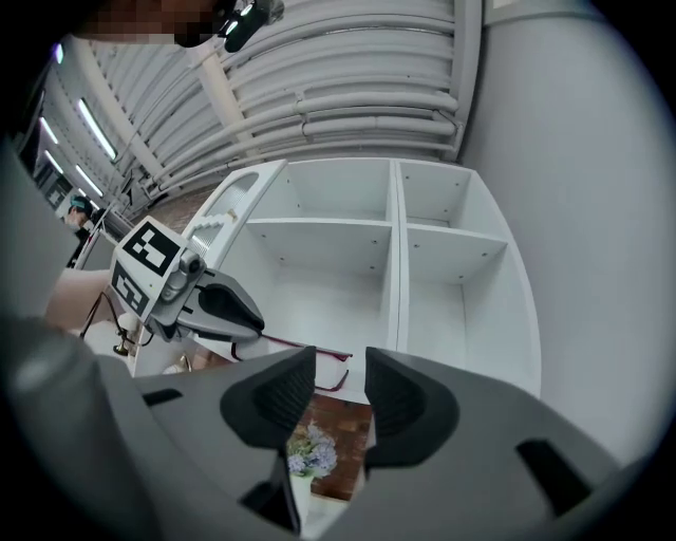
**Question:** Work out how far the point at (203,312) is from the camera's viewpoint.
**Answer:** Close to 15.2 cm.

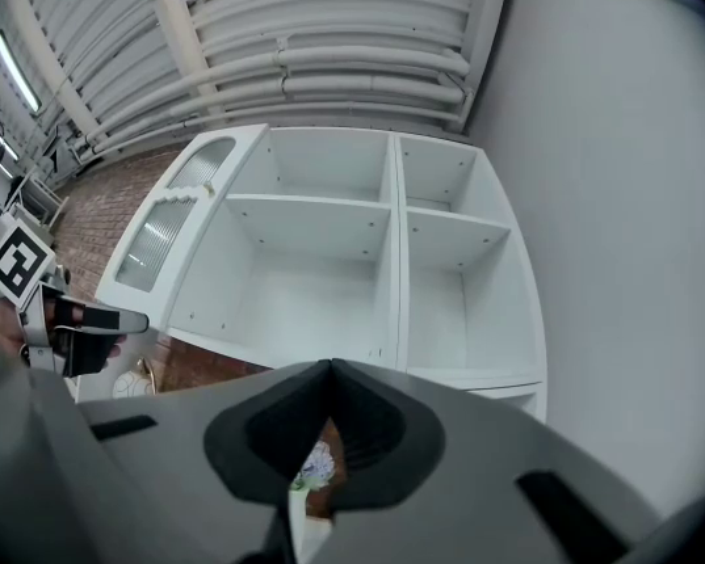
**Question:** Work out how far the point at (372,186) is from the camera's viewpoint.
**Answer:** Close to 70.1 cm.

